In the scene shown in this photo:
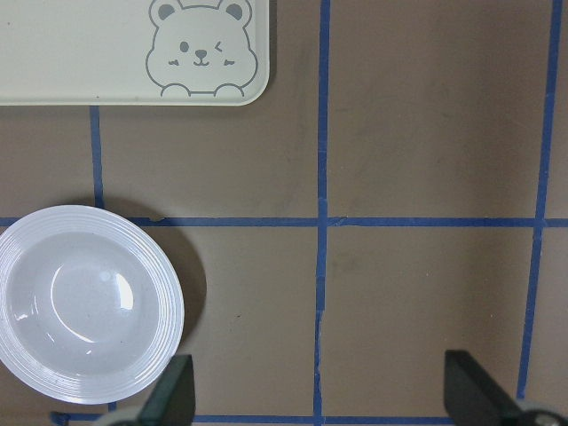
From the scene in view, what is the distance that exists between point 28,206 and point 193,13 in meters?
0.276

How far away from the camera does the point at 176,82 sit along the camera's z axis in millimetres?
428

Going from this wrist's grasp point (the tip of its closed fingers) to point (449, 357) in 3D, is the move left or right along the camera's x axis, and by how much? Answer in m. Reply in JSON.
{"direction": "right", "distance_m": 0.045}

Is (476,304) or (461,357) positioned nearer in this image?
(461,357)

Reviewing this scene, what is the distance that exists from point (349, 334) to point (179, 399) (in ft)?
1.213

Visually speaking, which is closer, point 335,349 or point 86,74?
point 86,74

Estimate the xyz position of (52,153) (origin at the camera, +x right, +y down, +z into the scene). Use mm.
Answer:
(-256, -62, 443)

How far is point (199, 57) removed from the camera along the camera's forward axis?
424 mm

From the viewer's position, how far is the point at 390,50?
16.72 inches

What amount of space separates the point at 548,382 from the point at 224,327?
1.267 feet

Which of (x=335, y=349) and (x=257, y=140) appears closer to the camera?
(x=257, y=140)

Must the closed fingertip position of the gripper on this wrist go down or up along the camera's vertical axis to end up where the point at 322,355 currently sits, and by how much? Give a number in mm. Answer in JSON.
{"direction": "down", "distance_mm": 109}

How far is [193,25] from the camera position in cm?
41.9

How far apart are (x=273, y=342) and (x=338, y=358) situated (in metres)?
0.078

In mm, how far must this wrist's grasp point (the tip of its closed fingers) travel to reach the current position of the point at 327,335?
326

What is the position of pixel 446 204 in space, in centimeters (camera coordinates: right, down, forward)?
(17.3, -0.6, 44.9)

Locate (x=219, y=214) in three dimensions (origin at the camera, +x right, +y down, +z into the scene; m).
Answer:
(-0.077, 0.004, 0.452)

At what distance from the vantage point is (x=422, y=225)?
453 mm

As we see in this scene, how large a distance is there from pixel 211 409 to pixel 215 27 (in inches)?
16.92

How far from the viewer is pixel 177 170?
44.5 cm

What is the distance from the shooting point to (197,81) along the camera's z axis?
427 mm

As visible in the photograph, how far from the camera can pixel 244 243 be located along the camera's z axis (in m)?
0.457

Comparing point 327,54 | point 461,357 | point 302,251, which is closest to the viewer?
point 461,357

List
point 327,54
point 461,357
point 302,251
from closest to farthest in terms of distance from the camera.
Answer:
1. point 461,357
2. point 327,54
3. point 302,251

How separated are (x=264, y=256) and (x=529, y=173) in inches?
11.93

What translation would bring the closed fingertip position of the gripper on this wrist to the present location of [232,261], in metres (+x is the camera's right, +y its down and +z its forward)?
(-0.074, -0.003, 0.300)

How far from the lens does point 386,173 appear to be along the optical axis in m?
0.444
